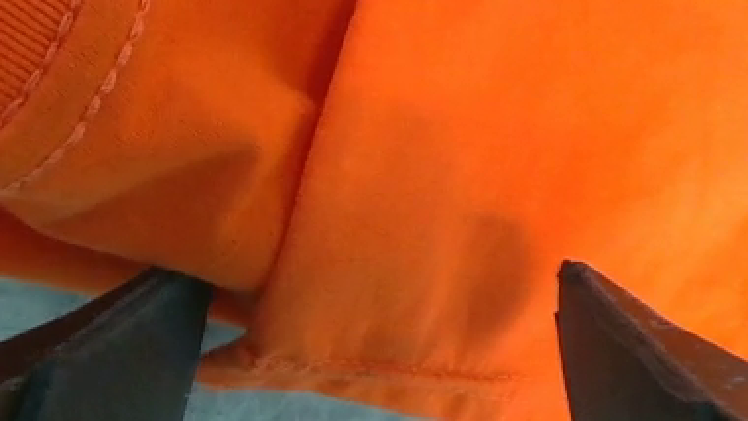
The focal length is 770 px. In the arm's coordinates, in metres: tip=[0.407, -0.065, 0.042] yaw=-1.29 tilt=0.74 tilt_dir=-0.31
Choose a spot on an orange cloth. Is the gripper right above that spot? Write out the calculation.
Orange cloth: at (355, 14)
Spot straight below the gripper: (379, 273)
Offset right in the image ~ -0.006 m
Offset up in the image ~ 0.050 m
Image right, in the arm's axes = (cos(yaw), sin(yaw)) = (cos(-1.29), sin(-1.29)) = (0.277, -0.961)
Image up, in the arm's axes = (-sin(yaw), cos(yaw)) = (0.961, 0.277)
Move = offset right * image right + offset up * image up = -0.006 * (0.277, -0.961) + 0.050 * (0.961, 0.277) = (0.046, 0.020) m
Goal = tip + move = (0.407, -0.065) + (0.046, 0.020) = (0.453, -0.045) m
Distance to move = sqrt(0.046**2 + 0.020**2) = 0.050 m
Lined up (within 0.02 m)? 0.050 >= 0.02, so no
